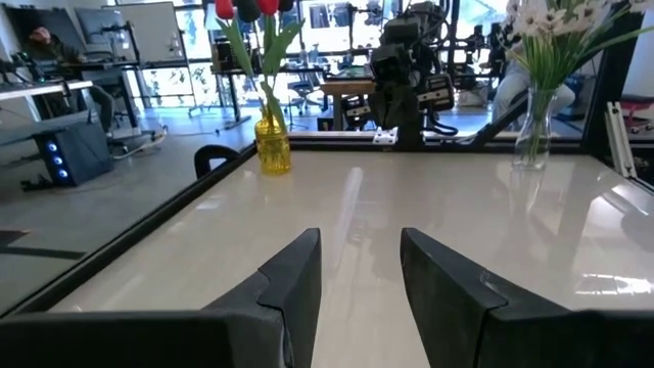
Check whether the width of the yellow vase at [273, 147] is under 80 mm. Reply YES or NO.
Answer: YES
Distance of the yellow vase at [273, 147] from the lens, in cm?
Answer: About 64.0 cm from the camera.
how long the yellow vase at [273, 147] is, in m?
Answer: I make the yellow vase at [273, 147] about 0.108 m.
